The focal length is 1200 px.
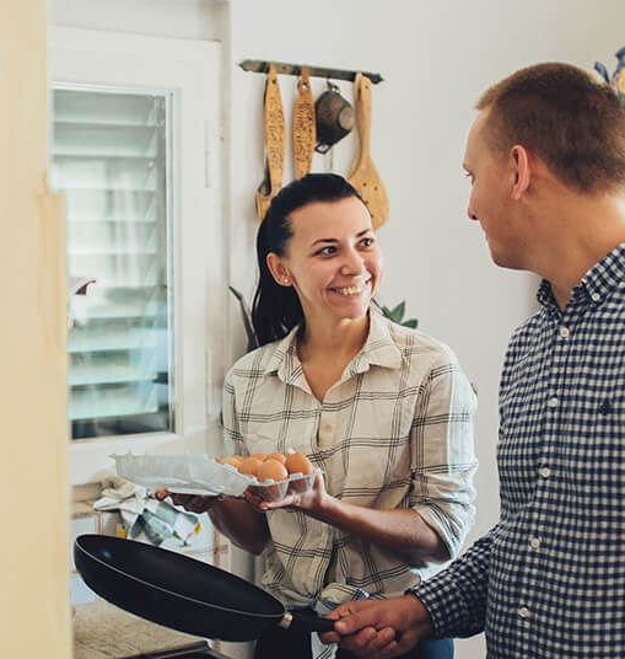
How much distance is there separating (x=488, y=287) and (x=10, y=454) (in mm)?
2406

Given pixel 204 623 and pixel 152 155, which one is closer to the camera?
pixel 204 623

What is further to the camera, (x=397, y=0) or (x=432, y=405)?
(x=397, y=0)

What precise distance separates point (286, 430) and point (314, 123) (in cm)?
97

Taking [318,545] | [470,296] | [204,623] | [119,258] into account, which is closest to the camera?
[204,623]

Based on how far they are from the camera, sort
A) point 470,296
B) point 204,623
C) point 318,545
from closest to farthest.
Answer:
point 204,623, point 318,545, point 470,296

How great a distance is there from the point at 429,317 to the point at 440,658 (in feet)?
4.24

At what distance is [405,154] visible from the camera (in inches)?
121

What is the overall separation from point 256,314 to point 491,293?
1.01 m

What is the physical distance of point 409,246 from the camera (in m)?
3.09

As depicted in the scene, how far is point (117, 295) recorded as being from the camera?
107 inches

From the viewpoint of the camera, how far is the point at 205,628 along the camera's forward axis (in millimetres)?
1412

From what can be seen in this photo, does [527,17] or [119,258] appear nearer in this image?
[119,258]

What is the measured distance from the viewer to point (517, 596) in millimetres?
1529

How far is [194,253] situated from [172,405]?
349mm

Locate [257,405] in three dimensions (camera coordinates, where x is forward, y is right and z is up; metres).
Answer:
(2.24, -0.10, -0.14)

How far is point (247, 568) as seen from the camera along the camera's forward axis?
9.24ft

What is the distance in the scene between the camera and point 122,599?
1.46 meters

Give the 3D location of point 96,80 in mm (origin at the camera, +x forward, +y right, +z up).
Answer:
(2637, -458, 529)

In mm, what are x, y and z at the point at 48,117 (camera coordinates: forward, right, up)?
(957, -203, 163)

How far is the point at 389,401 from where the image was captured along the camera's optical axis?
2.07 metres

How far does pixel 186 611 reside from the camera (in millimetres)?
1407

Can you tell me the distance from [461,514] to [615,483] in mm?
630
